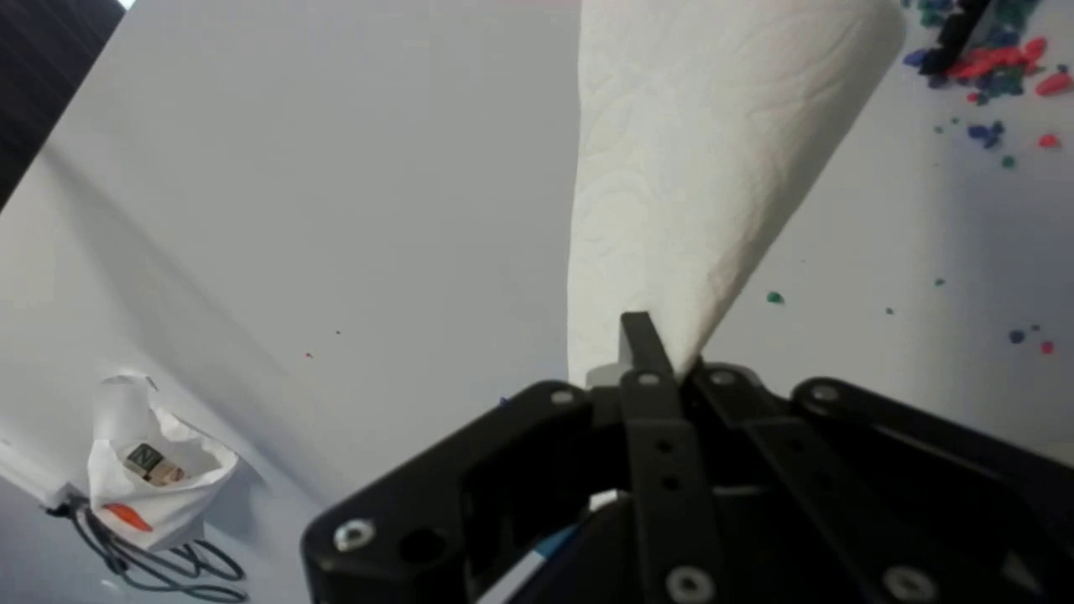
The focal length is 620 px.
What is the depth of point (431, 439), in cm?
56.4
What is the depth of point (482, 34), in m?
0.31
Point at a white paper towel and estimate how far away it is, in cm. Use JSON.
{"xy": [755, 116], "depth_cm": 14.6}
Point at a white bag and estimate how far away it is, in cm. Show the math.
Position in the image: (151, 512)
Edges: (94, 426), (202, 515)
Size in the image = √((202 − 94)² + (515 − 426)²) = 140 px
True size ≈ 16.8 cm
Distance = focal length × true size / size in the image = 620 × 16.8 / 140 = 74.4 cm
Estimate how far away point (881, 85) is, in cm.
26.5
